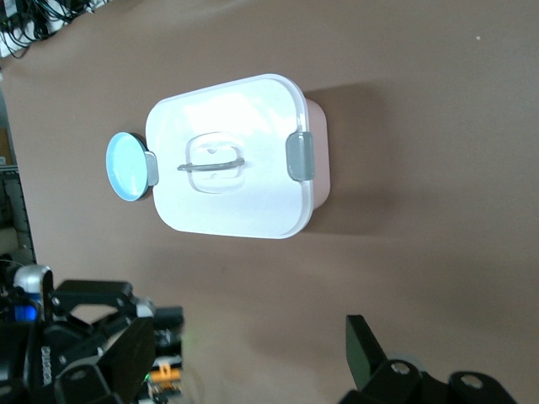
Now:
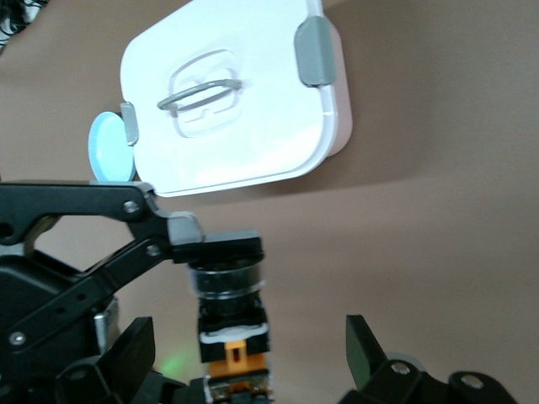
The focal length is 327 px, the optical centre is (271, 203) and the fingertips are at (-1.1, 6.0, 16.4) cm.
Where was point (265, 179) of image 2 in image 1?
[258, 236]
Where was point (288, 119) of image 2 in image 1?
[277, 198]
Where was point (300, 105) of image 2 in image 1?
[286, 191]
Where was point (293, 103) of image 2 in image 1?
[282, 188]
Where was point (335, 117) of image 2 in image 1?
[312, 202]
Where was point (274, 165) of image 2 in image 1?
[265, 228]
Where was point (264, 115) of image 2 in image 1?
[260, 190]
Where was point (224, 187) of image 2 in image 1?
[225, 234]
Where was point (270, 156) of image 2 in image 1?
[262, 221]
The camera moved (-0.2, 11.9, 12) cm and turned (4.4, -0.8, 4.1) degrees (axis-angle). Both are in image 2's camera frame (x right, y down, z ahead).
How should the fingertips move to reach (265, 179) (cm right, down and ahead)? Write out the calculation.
Same point in image 1: (258, 236)
Lens distortion: small
Corrected for the turn = (258, 236) rotated by (-4.4, 0.8, -4.1) degrees = (266, 262)
Disparity in y = 262 − 179 = 83 px
Pixels from centre = 262 − 203 = 59 px
Depth = (focal length × move down − pixels from centre × move ahead) / disparity = (327 × 11.9 − 59 × 12) / 83 = (3891.3 − 708) / 83 = 3183.3 / 83 = 38.4 cm
Right of the camera = (x − centre x) × depth / focal length = (265 − 271) × 38.4 / 327 = -0.7 cm
Down from the camera = (y − centre y) × depth / focal length = (179 − 203) × 38.4 / 327 = -2.8 cm
Offset = (right, down, depth) − fingertips = (-0.7, -2.8, 38.4) − (-1.1, 6.0, 16.4) = (0.4, -8.8, 22.0) cm
If I closed now, would that point be between the fingertips? no
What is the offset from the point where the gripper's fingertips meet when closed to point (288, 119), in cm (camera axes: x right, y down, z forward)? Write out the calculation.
Same point in image 1: (277, 198)
Lens distortion: small
Corrected for the turn = (277, 198) rotated by (-4.4, 0.8, -4.1) degrees = (282, 223)
Disparity in y = 223 − 119 = 104 px
Pixels from centre = 223 − 203 = 20 px
Depth = (focal length × move down − pixels from centre × move ahead) / disparity = (327 × 11.9 − 20 × 12) / 104 = (3891.3 − 240) / 104 = 3651.3 / 104 = 35.1 cm
Right of the camera = (x − centre x) × depth / focal length = (288 − 271) × 35.1 / 327 = 1.8 cm
Down from the camera = (y − centre y) × depth / focal length = (119 − 203) × 35.1 / 327 = -9.0 cm
Offset = (right, down, depth) − fingertips = (1.8, -9.0, 35.1) − (-1.1, 6.0, 16.4) = (2.9, -15.0, 18.7) cm
If I closed now, would that point be between the fingertips? no
